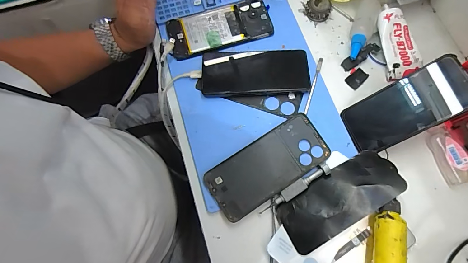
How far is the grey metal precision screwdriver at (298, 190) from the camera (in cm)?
35.3
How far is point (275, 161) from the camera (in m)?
0.360
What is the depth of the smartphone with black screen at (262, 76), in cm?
40.2
